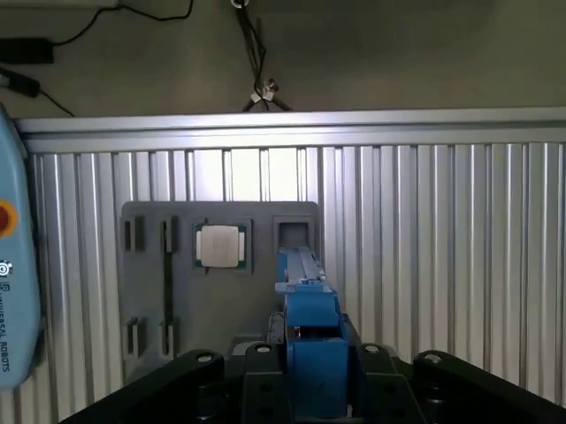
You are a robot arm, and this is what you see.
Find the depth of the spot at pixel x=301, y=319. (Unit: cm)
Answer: The depth is 12.2cm.
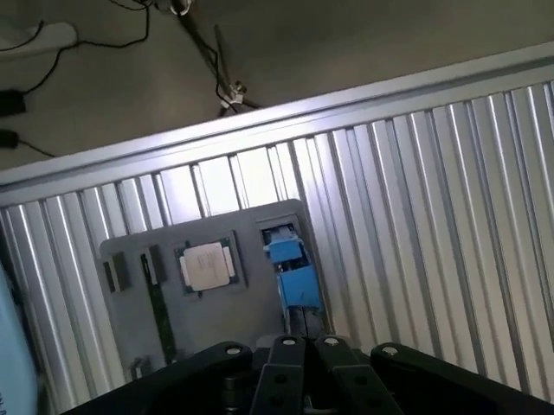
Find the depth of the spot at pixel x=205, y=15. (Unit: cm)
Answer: The depth is 113.9cm.
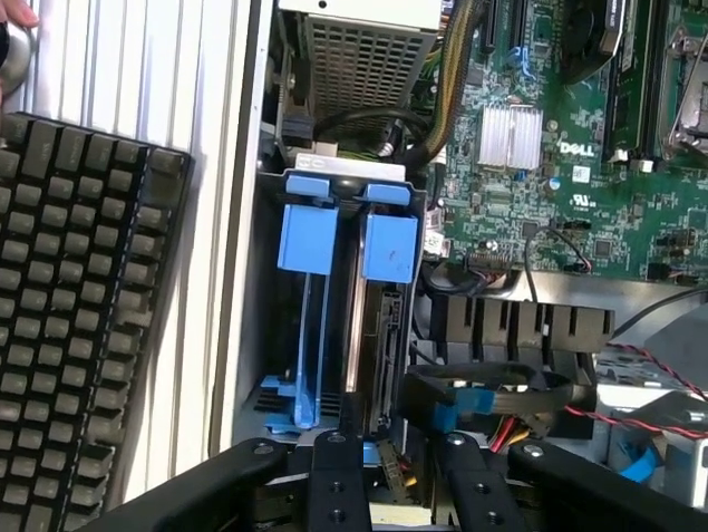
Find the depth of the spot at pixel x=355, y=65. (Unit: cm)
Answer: The depth is 20.4cm.
